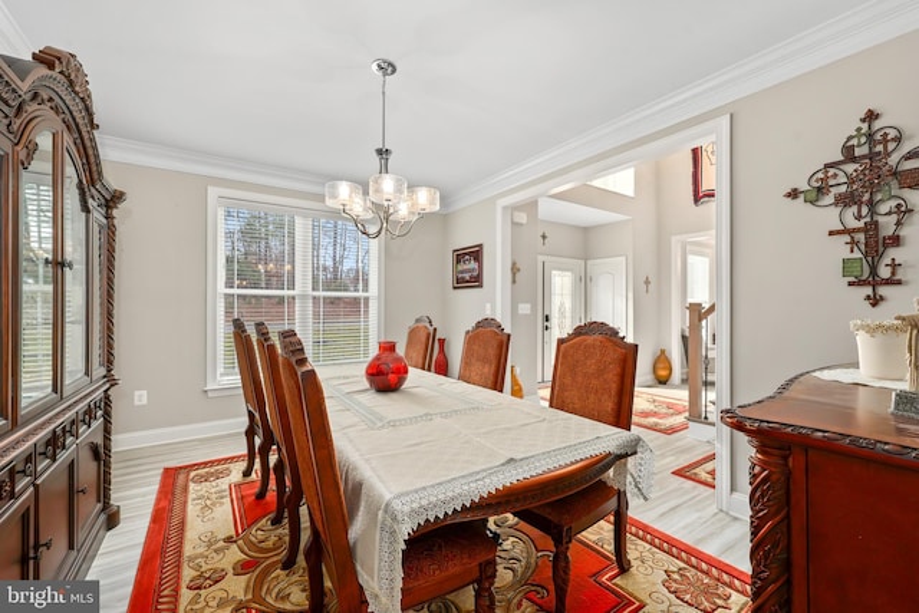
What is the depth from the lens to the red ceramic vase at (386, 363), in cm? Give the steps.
Opposite edges: (386, 340), (386, 392)
Actual span across the line of sight ≈ 27.4 cm
Span in the image = 392 − 340 = 52 px
Focal length ≈ 400 px
Depth = focal length × actual span / span in the image = 400 × 27.4 / 52 = 210.8 cm
